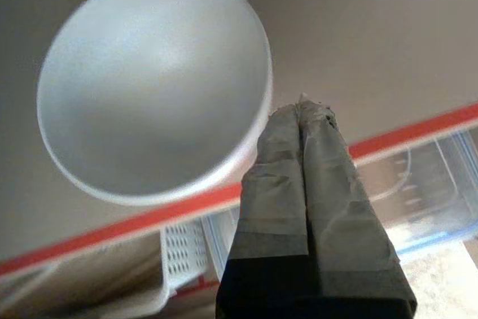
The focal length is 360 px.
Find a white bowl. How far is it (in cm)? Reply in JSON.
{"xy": [156, 87], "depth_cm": 21.2}
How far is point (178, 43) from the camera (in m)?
0.212
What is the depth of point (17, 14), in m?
0.269
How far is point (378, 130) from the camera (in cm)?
20.6
